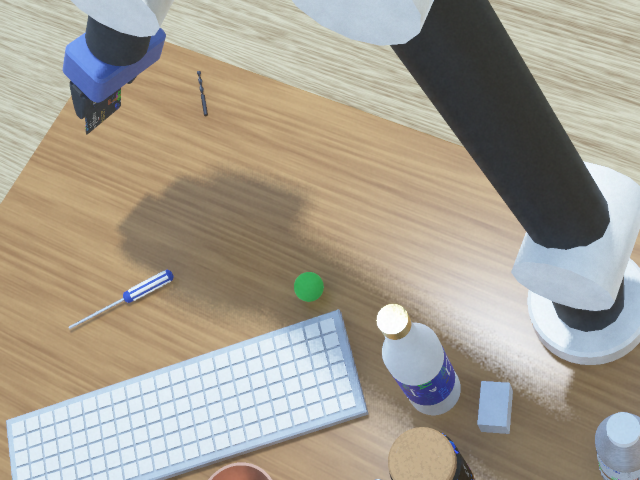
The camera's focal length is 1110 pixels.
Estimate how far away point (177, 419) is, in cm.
129.8
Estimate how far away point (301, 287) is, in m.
1.303
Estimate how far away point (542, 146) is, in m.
0.890
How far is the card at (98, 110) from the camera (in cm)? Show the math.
True size ~ 5.3 cm
Opposite edges: (85, 122), (120, 92)
Size in pixels = sqrt((120 - 85)**2 + (122 - 92)**2) = 46 px
Depth = focal length * true size / size in pixels = 1110 * 5.3 / 46 = 127.9 cm
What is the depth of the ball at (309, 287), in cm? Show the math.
True size ~ 3.4 cm
Opposite edges: (309, 272), (309, 301)
Size in pixels = 301 - 272 = 29 px
Depth = focal length * true size / size in pixels = 1110 * 3.4 / 29 = 130.1 cm
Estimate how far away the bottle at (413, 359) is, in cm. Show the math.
True size ~ 5.7 cm
Opposite edges: (390, 372), (441, 345)
Size in pixels = sqrt((441 - 390)**2 + (372 - 345)**2) = 58 px
Depth = focal length * true size / size in pixels = 1110 * 5.7 / 58 = 109.1 cm
